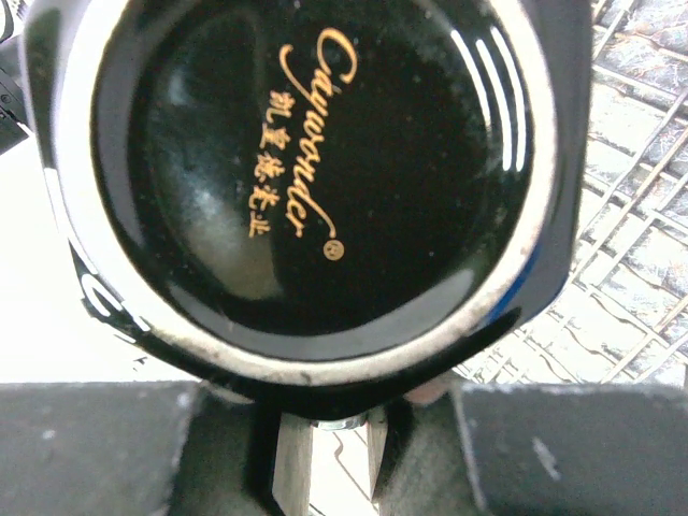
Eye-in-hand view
i need the depth for pixel <217, 165>
A rough figure will do. Spell it out.

Seven centimetres

How far is pixel <544, 205> away from pixel <13, 206>? A rough figure will do. Spell it out.

Eighty-four centimetres

please estimate depth for pixel <13, 206>
A rough figure will do. Spell it out.

Sixty-eight centimetres

I'm trying to tell which is farther from the camera, pixel <114, 211> or pixel <547, 325>.

Pixel <547, 325>

